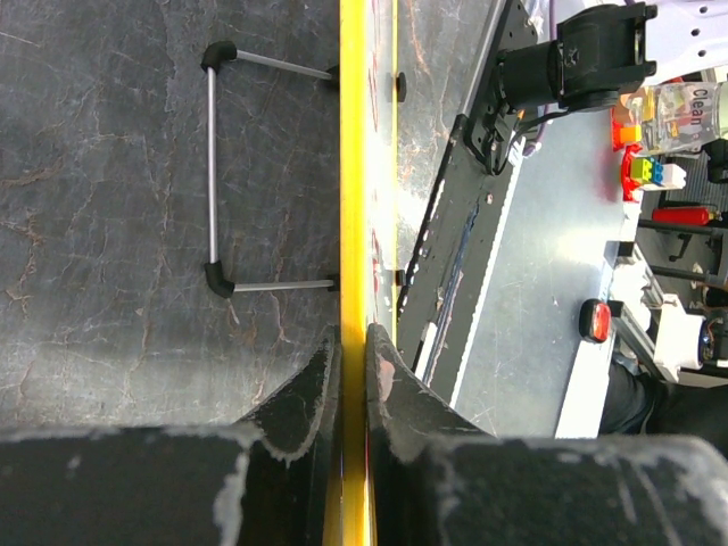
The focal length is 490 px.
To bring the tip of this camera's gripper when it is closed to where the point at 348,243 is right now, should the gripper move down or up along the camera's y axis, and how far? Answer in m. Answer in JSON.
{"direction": "up", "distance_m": 0.026}

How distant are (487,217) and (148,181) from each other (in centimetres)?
37.1

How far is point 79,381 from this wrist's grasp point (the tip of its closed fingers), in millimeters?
189

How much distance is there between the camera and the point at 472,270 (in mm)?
528

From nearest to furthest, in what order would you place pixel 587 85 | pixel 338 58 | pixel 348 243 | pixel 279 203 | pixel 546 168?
1. pixel 348 243
2. pixel 279 203
3. pixel 338 58
4. pixel 587 85
5. pixel 546 168

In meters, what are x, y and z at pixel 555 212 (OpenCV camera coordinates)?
(0.262, -0.083, 0.674)

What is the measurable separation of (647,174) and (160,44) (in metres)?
0.817

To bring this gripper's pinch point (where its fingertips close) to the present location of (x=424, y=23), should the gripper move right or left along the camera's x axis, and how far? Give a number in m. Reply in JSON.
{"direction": "right", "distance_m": 0.059}

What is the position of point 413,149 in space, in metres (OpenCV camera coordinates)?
(0.045, -0.113, 0.450)

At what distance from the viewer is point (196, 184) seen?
30.0cm

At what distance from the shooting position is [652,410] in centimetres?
105.0

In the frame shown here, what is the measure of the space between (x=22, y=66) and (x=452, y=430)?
268 millimetres

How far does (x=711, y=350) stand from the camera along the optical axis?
1.038 metres

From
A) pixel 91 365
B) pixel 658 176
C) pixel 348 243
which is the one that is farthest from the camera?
pixel 658 176

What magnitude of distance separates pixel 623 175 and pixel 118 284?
0.846m

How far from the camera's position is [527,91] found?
51.2 cm

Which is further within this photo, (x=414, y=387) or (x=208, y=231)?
(x=208, y=231)

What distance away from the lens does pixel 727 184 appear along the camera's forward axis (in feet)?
6.361

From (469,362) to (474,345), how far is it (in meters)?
0.021

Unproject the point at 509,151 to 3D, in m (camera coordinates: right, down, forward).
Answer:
(0.166, -0.138, 0.562)

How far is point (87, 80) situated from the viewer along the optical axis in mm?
254

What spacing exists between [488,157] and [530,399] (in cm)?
32.8

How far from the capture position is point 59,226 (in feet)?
0.815

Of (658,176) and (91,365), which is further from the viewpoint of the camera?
(658,176)

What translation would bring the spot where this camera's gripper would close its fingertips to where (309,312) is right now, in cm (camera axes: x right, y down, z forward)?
(-3.8, 1.0, 22.2)

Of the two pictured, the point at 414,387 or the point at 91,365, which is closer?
the point at 414,387

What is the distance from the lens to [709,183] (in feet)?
6.487
